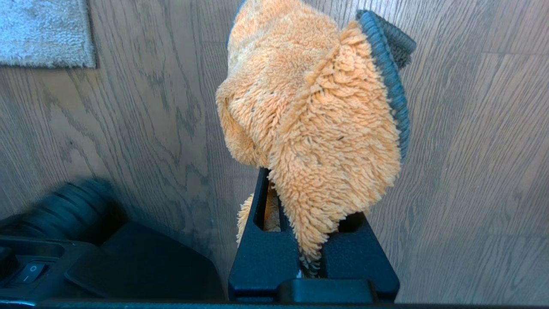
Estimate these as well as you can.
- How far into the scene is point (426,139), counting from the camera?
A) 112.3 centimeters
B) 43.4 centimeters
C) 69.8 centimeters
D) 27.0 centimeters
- B
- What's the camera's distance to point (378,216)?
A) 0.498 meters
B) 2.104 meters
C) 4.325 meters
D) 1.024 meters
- A
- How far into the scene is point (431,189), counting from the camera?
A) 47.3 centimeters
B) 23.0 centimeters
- A
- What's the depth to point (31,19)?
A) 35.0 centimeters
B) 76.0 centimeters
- A
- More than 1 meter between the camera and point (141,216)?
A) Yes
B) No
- B
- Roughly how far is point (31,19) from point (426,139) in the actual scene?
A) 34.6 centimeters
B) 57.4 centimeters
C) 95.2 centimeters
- B
